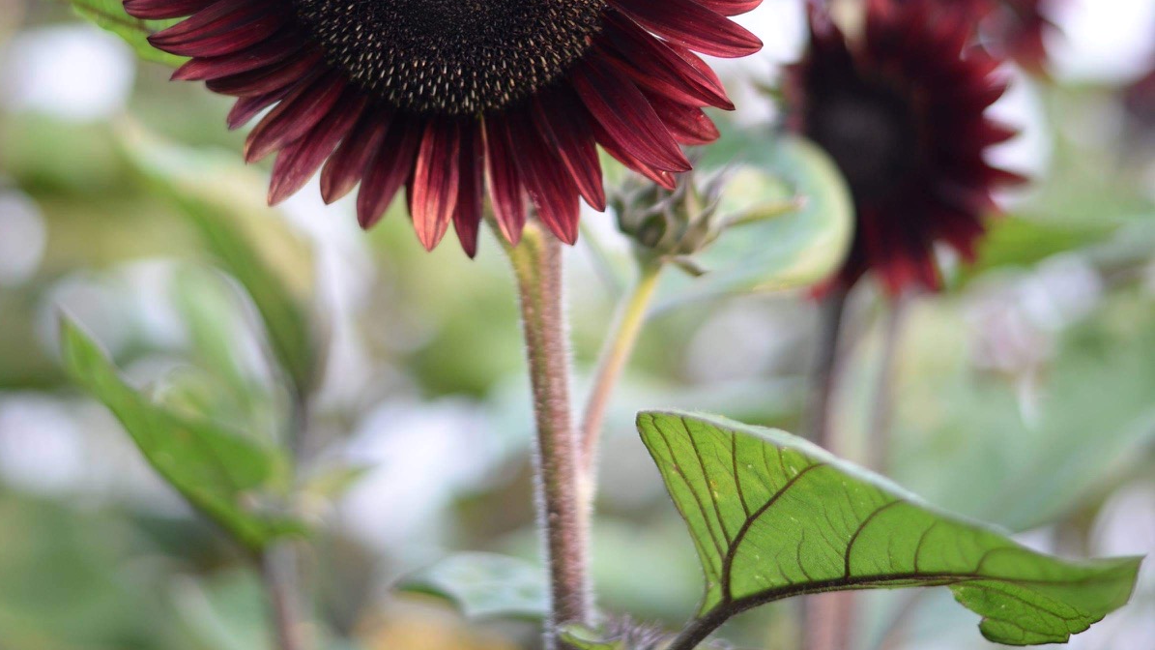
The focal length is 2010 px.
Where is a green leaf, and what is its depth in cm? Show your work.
Position in the image: (859, 536)
Endpoints: (661, 472), (1108, 610)
Span in the image = sqrt((1108 - 661)**2 + (610 - 472)**2) = 468 px
True span ~ 9.4 cm
Depth = focal length * true span / span in the image = 2010 * 9.4 / 468 = 40.4 cm
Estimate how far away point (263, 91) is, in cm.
47.7
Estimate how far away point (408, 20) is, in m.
0.481
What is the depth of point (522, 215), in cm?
46.7
